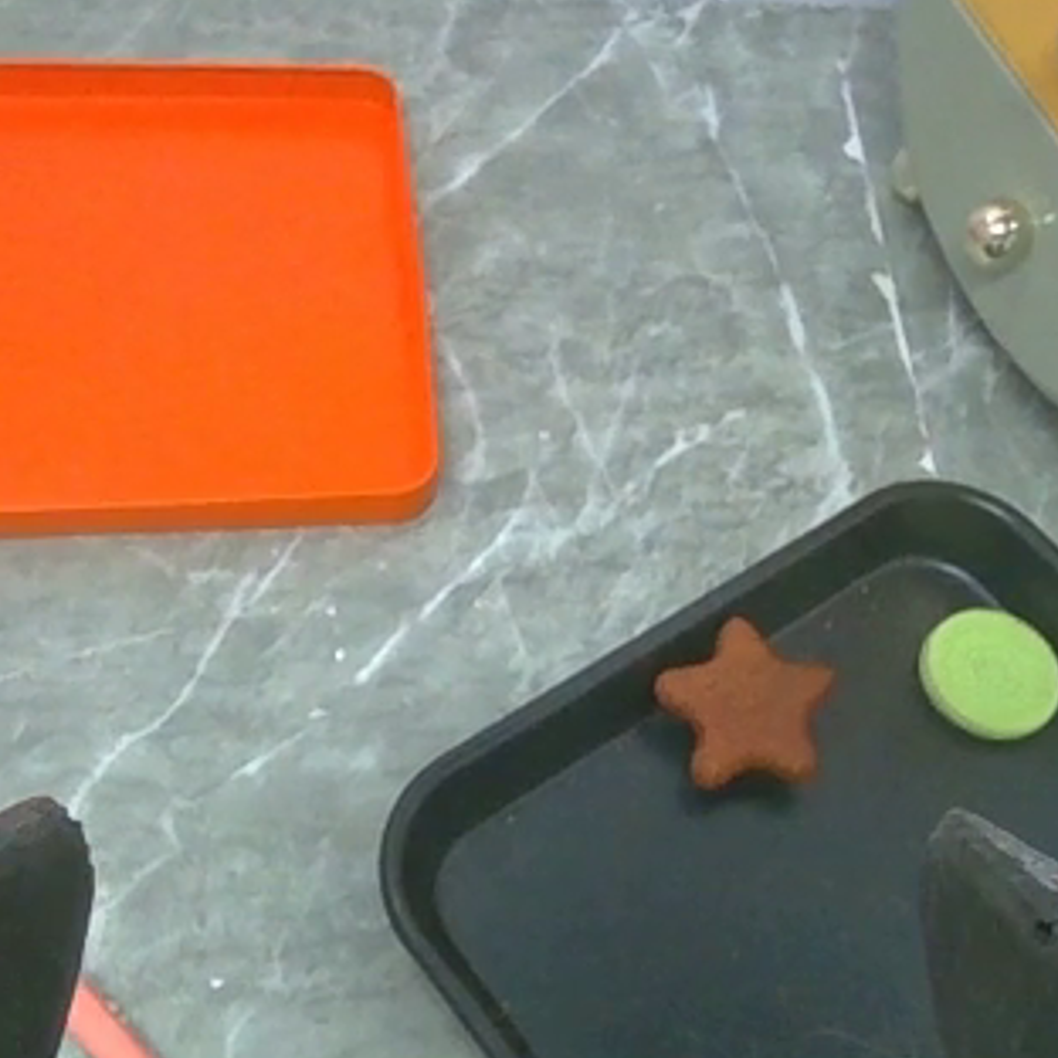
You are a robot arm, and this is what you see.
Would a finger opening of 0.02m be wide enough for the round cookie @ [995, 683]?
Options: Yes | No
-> No
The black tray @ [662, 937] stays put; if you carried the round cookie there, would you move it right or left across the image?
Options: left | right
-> left
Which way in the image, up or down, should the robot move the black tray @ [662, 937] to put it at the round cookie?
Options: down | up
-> up
